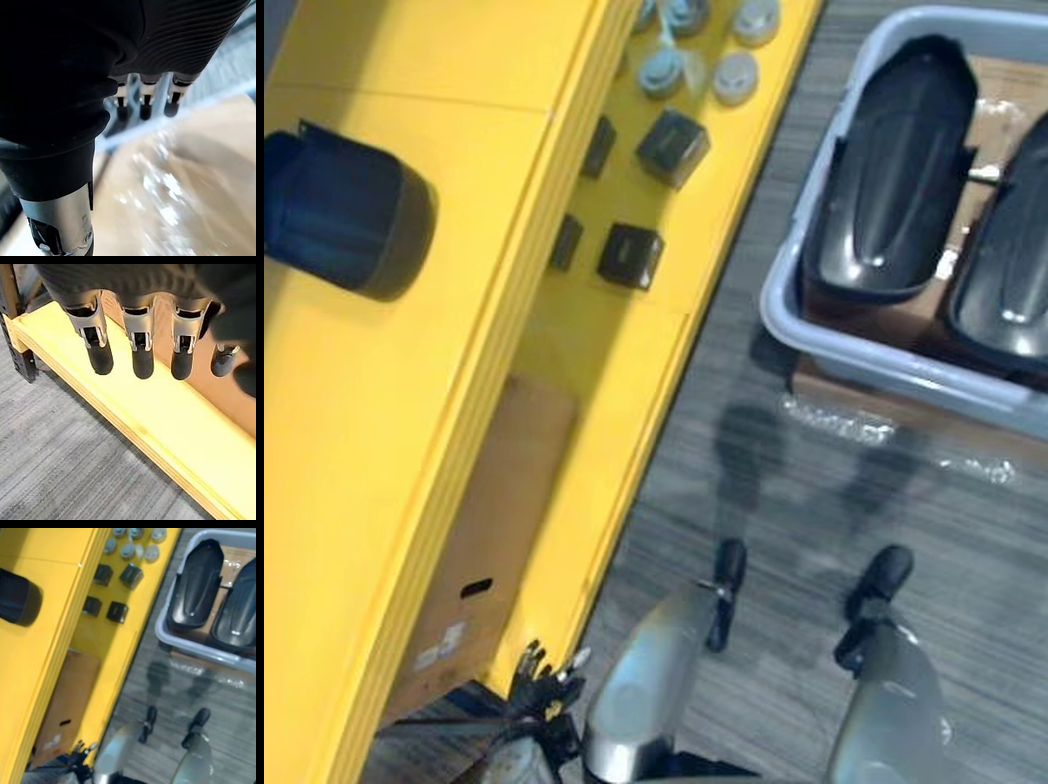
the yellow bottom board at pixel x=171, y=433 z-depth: 45.3 cm
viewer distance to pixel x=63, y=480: 58.6 cm
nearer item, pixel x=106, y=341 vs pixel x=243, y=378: Pixel x=243, y=378
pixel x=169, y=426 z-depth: 45.9 cm
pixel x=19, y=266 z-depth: 49.0 cm
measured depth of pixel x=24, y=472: 58.4 cm
